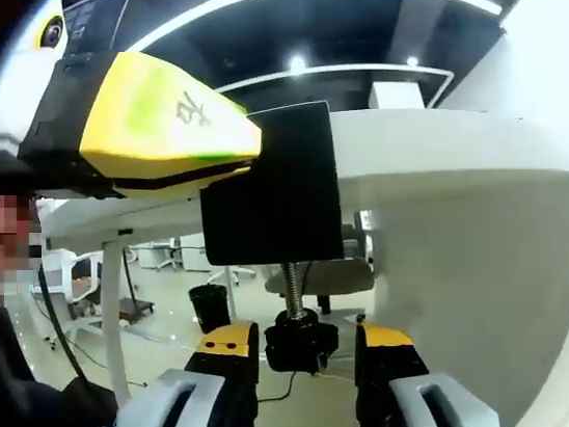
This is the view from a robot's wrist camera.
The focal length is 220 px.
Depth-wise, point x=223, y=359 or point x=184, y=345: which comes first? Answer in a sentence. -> Pretty sure it's point x=223, y=359.
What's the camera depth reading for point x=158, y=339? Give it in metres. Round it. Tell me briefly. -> Approximately 1.12 m.
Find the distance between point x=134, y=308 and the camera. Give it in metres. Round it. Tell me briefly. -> Roughly 1.43 m.
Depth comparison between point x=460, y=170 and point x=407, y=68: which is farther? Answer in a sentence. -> Point x=407, y=68 is further away.
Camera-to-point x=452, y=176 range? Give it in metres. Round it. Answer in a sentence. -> I'd say 0.07 m.
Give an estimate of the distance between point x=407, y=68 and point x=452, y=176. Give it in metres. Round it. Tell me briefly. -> Looks like 3.80 m.
